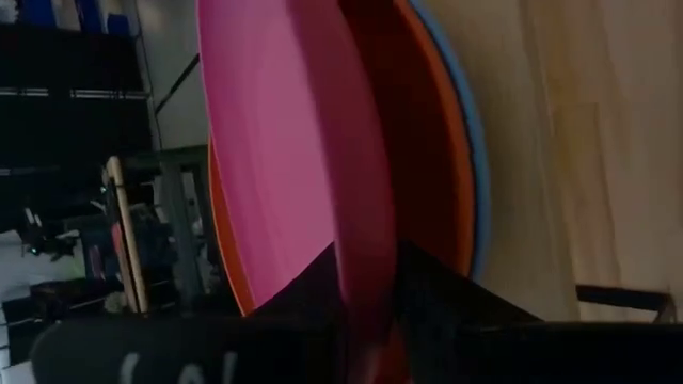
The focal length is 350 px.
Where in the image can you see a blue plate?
(477, 160)

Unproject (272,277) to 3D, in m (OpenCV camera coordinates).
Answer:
(-0.042, 0.048, 0.203)

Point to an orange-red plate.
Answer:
(433, 149)

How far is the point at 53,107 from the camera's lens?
3.32 m

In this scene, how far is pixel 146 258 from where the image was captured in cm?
257.2

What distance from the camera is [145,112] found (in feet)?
12.25

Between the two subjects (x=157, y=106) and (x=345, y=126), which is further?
(x=157, y=106)

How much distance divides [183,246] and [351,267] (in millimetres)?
2707

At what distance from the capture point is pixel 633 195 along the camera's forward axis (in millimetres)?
213

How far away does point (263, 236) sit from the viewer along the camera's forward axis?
0.21m

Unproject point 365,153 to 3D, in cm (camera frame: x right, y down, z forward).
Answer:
(0.5, -1.0, 8.0)

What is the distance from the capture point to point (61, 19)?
3.51 metres

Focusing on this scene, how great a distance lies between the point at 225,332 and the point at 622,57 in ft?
0.88

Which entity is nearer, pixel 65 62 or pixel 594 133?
pixel 594 133

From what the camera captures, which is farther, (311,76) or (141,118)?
(141,118)

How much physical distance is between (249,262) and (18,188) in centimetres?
394.7

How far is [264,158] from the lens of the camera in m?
0.20

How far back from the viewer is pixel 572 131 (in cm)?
23.3

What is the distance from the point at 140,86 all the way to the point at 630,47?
443.0cm
